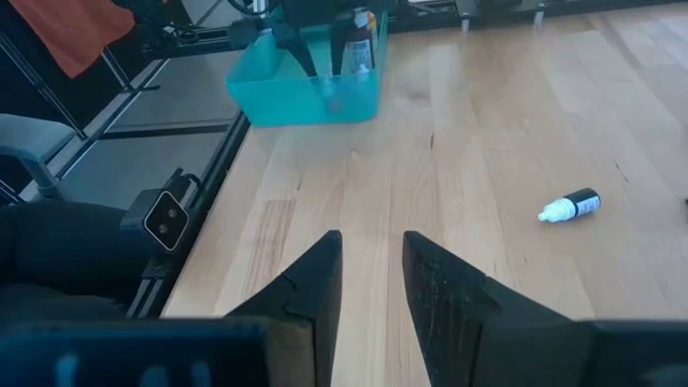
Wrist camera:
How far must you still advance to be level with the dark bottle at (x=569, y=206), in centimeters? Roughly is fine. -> 16 cm
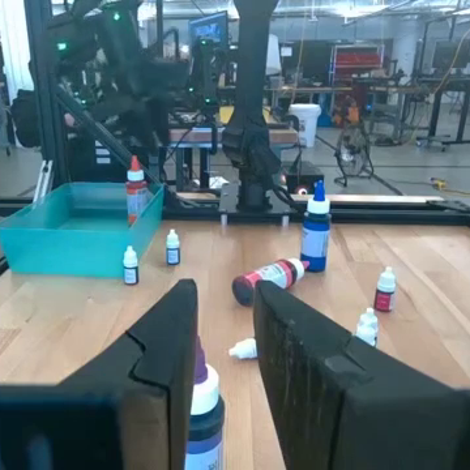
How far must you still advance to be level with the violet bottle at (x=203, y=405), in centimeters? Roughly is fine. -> 7 cm
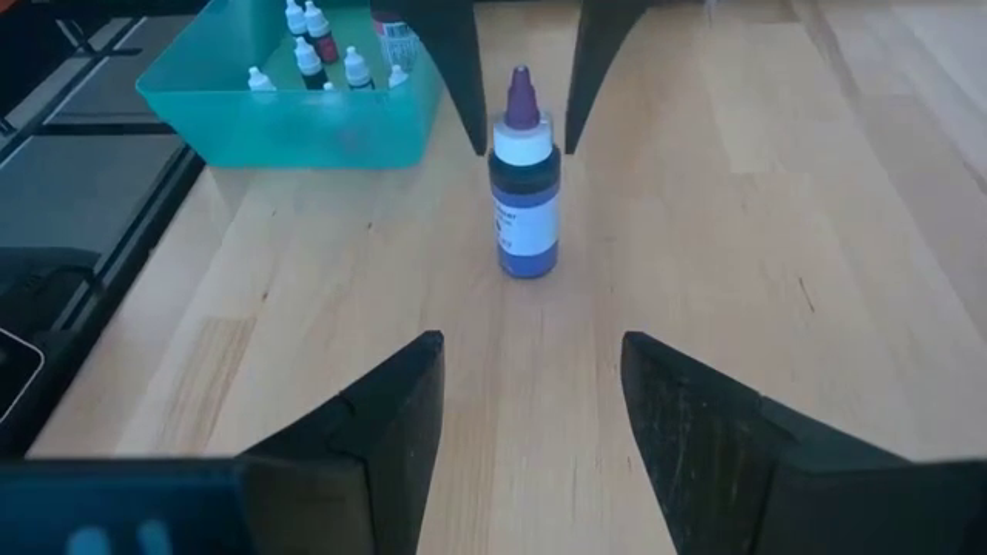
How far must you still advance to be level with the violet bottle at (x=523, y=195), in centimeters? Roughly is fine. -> 14 cm
